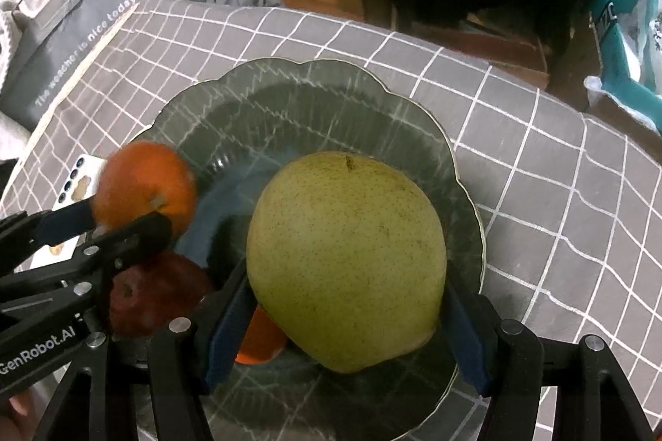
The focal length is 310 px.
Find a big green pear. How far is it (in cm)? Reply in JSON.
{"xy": [348, 259], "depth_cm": 8.4}
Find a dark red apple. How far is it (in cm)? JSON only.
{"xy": [156, 291], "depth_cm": 13.0}
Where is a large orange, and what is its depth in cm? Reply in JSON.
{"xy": [145, 177], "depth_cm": 13.6}
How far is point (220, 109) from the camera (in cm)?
21.1
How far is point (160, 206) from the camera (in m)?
0.139
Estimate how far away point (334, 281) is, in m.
0.084
